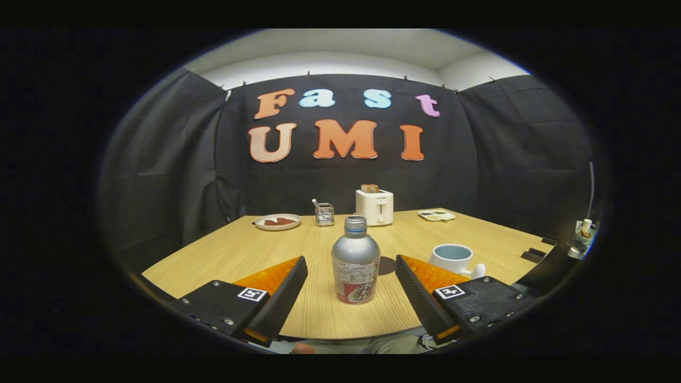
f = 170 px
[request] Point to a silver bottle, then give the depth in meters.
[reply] column 356, row 261, 0.201 metres
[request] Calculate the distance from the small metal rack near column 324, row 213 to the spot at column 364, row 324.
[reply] approx 0.548 metres
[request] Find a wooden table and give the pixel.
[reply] column 245, row 249
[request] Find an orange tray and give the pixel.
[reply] I can't answer that: there isn't an orange tray in the photo.
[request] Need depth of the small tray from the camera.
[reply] The small tray sits about 0.760 metres away.
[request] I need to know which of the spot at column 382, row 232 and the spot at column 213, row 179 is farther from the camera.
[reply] I think the spot at column 213, row 179.
